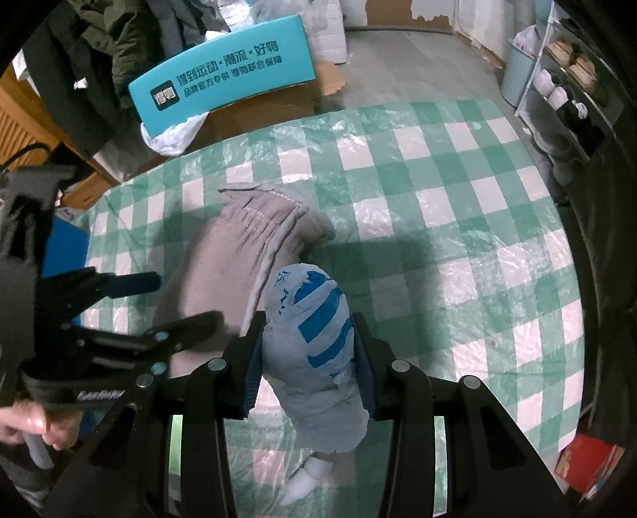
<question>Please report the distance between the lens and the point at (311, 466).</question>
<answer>approximately 14.1 centimeters</answer>
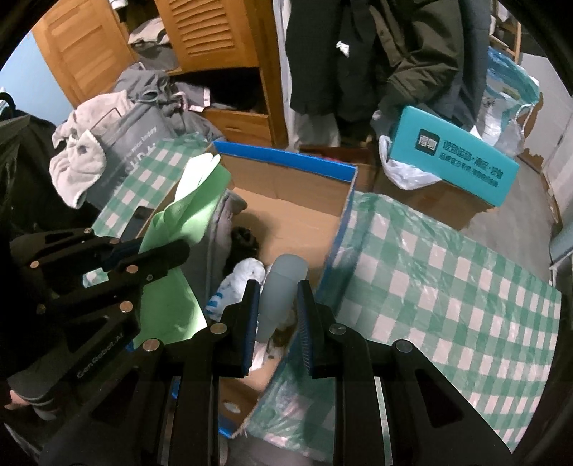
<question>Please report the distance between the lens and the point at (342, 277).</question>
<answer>approximately 28.3 centimeters</answer>
